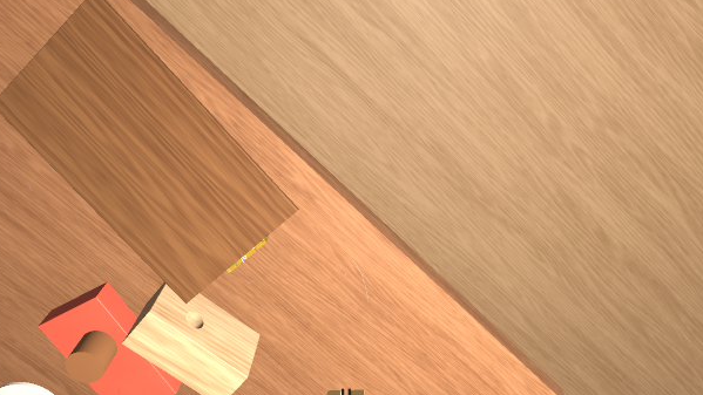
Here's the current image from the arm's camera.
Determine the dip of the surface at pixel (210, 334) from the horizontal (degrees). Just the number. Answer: 90
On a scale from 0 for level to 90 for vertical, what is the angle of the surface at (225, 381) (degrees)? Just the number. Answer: 0
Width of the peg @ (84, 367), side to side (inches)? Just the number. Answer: 1.4
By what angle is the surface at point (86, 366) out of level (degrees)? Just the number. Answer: 0
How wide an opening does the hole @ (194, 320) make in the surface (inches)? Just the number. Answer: 0.8
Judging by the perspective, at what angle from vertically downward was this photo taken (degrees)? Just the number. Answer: 25
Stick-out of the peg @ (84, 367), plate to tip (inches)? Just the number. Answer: 1.2
